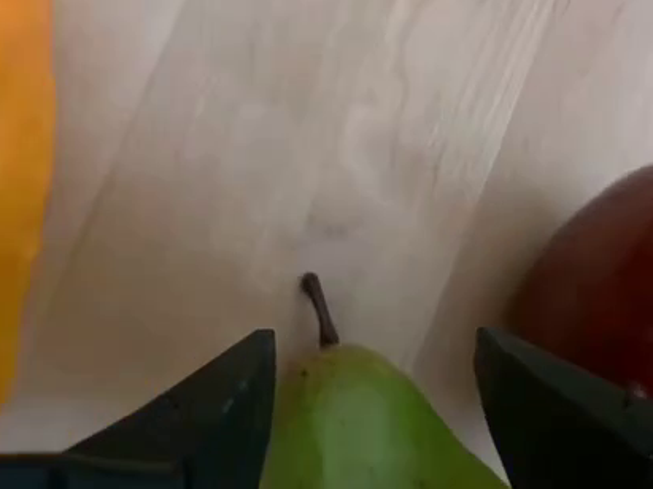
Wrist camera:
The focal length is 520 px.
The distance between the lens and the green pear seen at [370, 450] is 10cm.
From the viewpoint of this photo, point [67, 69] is 11cm away.
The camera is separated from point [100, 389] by 11cm.
